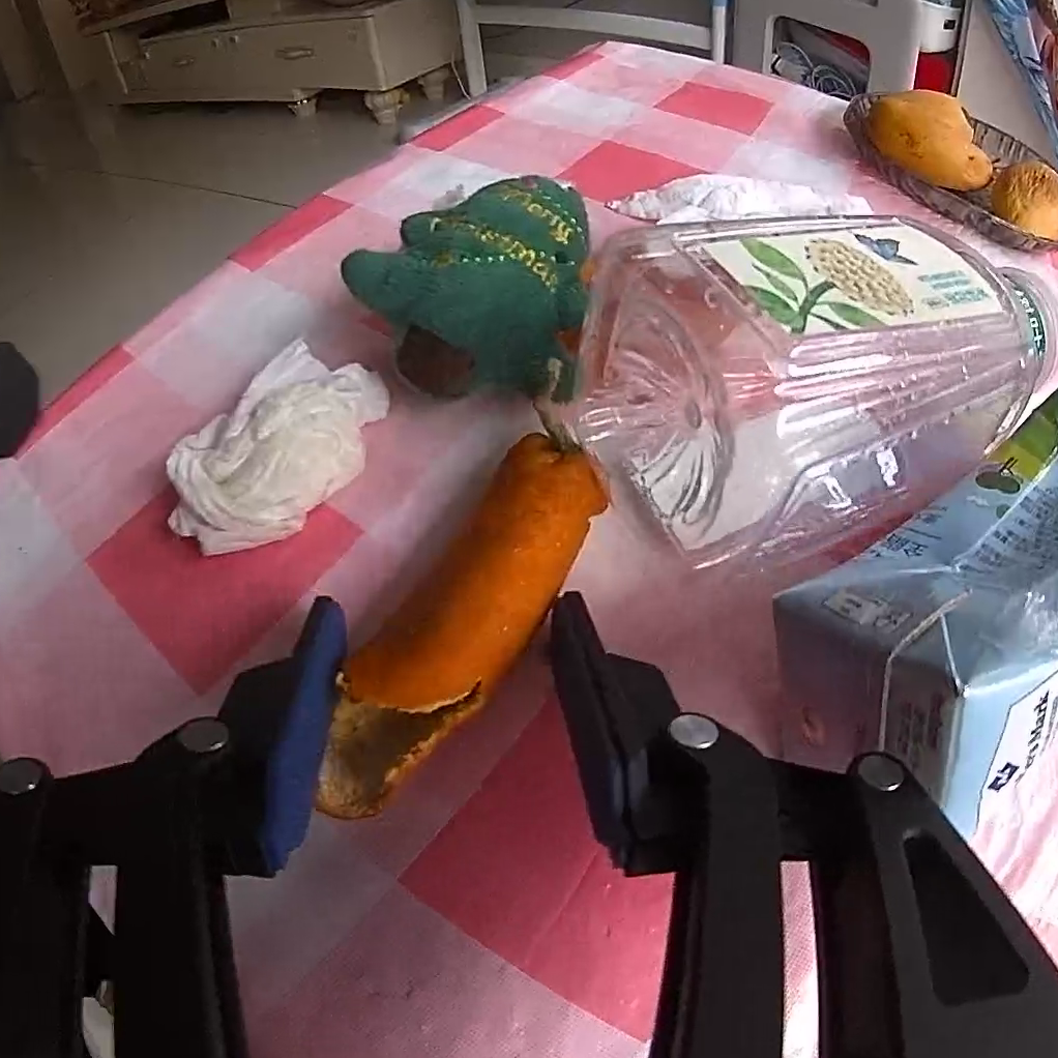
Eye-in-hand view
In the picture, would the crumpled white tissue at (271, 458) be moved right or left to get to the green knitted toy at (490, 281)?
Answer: right
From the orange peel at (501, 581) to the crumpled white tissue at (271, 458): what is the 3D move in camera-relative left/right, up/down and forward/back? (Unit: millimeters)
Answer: 51 to the left, 22 up and 31 forward
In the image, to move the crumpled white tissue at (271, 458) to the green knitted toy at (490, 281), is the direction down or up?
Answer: up
